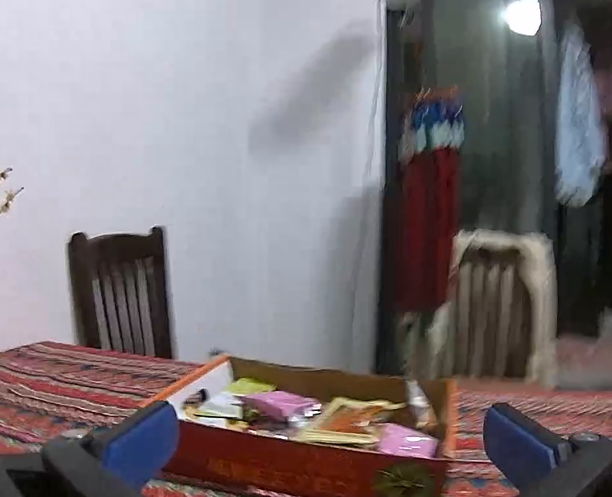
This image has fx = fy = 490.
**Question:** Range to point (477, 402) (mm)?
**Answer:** 684 mm or so.

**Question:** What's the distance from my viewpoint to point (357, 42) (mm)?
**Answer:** 2024 mm.

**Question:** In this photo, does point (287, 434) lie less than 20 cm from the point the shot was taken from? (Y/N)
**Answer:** N.

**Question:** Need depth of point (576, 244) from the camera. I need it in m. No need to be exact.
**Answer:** Around 3.19 m.

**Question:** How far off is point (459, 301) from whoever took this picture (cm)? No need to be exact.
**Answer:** Point (459, 301) sits about 167 cm away.

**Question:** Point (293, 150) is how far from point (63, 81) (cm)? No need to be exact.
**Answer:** Just about 124 cm.

